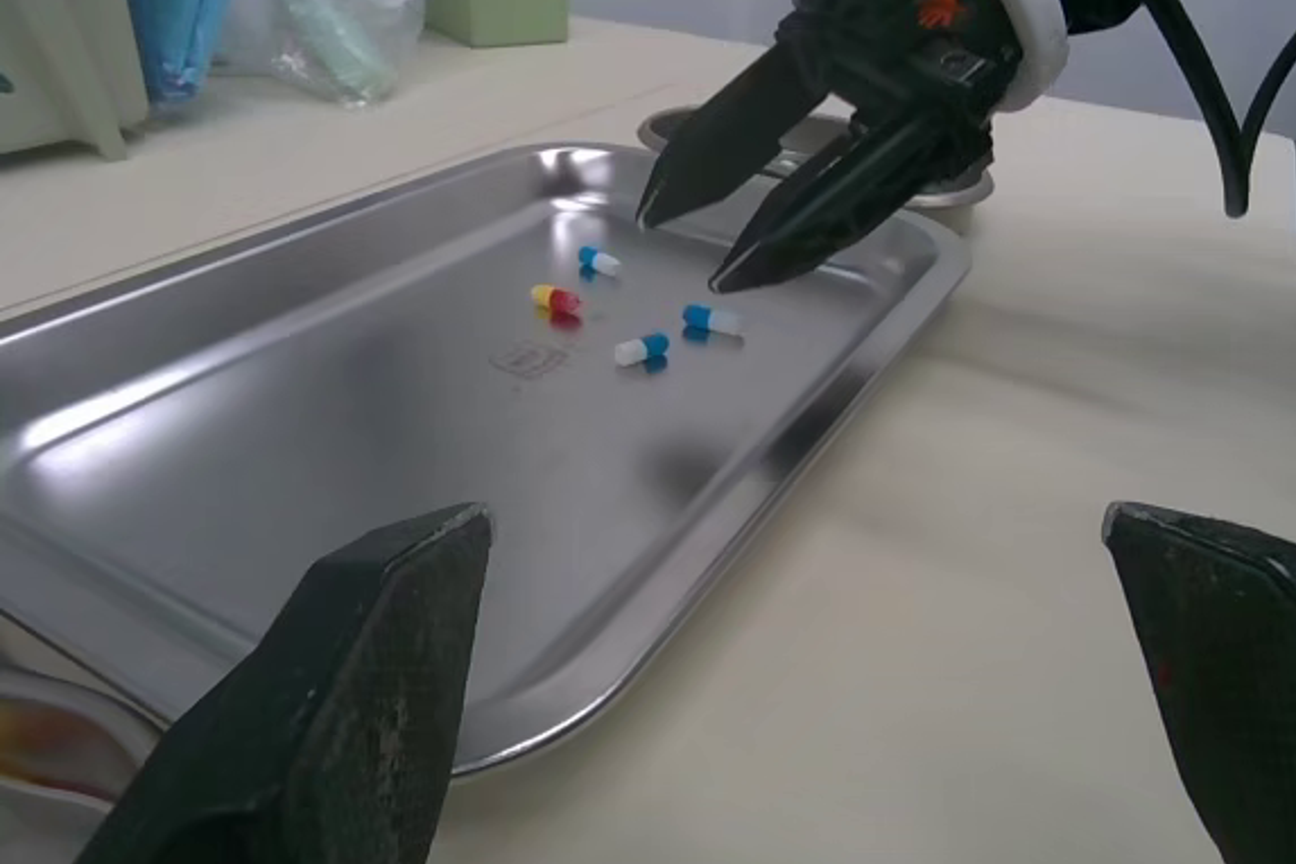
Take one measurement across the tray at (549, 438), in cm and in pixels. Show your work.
Physical size: about 25.1 cm
Edges: (22, 623), (943, 302)
Apparent size = sqrt((943 - 22)^2 + (623 - 302)^2) = 975 px
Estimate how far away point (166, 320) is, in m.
0.280
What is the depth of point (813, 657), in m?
0.195
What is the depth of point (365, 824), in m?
0.065
